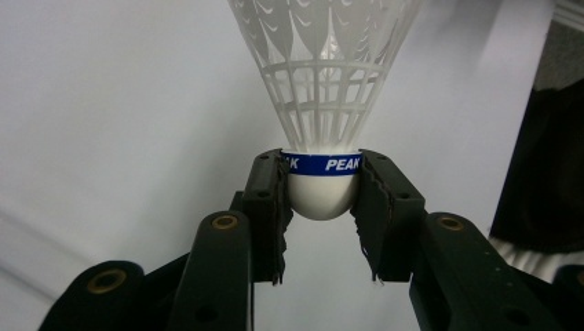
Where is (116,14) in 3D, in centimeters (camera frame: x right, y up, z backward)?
(-17.0, 14.7, -28.7)

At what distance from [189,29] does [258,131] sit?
0.125m

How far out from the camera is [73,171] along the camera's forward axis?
246mm

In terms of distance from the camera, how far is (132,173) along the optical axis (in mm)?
246

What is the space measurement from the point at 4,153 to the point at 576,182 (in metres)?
0.475

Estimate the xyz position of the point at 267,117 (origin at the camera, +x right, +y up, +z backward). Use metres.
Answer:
(-0.021, 0.042, -0.260)

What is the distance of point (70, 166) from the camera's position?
0.247 m

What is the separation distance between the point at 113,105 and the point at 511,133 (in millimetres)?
351

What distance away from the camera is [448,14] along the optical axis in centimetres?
29.2

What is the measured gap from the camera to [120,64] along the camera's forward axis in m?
0.273

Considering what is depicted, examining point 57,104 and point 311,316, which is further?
point 57,104

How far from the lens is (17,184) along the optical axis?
243 millimetres

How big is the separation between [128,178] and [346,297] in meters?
0.197

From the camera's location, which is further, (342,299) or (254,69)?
(254,69)

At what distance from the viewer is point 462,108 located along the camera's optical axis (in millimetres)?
266

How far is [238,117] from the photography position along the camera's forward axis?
26.0 cm

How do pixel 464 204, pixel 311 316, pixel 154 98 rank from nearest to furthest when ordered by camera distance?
pixel 311 316 < pixel 464 204 < pixel 154 98

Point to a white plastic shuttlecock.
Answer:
(322, 104)
